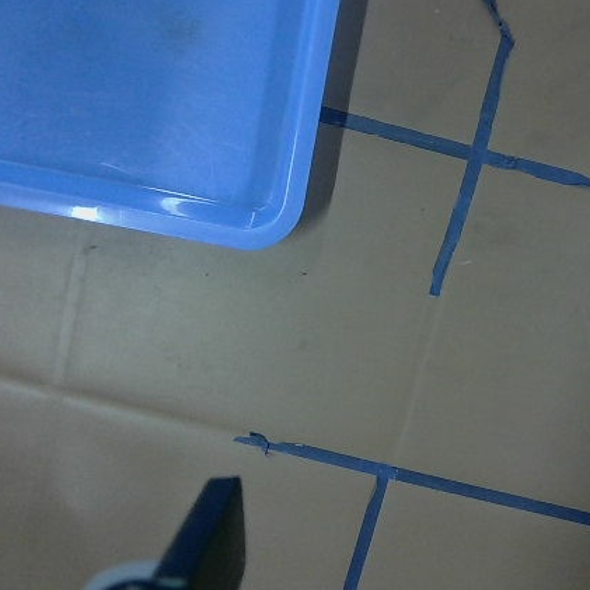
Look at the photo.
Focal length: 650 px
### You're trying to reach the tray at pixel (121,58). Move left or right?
Pretty sure it's left.

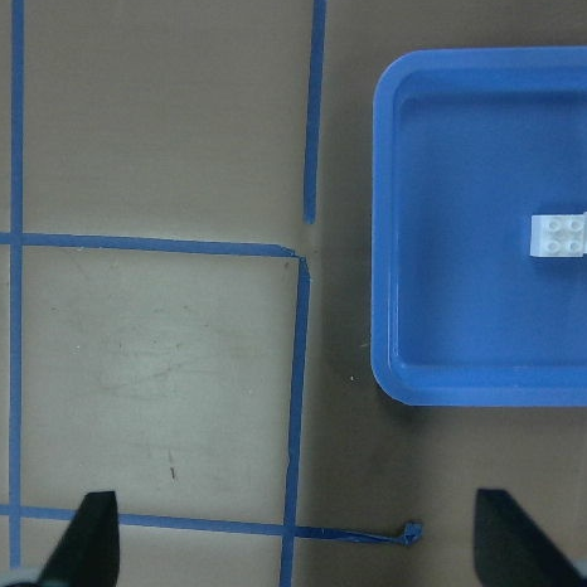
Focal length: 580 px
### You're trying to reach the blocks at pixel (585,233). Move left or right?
Pretty sure it's right.

